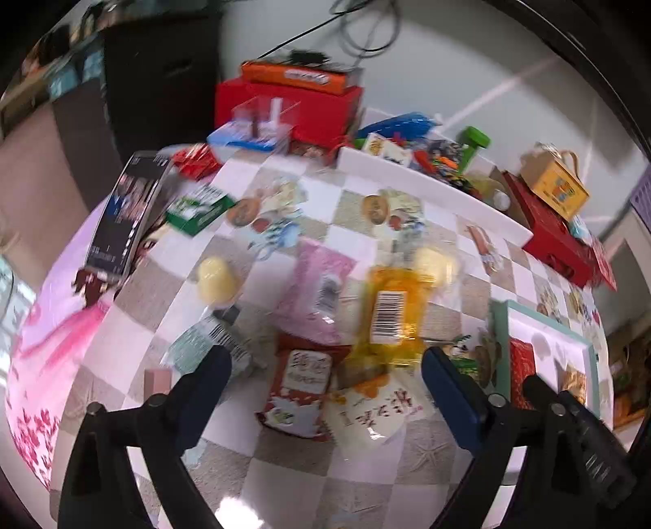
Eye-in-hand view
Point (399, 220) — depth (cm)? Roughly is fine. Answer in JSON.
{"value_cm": 32}
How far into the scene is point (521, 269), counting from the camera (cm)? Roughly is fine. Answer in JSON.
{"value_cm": 34}
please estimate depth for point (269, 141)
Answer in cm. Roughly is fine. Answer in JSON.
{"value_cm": 40}
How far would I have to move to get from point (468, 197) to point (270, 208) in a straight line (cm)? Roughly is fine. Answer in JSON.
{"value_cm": 33}
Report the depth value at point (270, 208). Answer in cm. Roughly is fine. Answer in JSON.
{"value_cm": 30}
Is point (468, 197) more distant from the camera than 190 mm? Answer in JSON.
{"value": true}
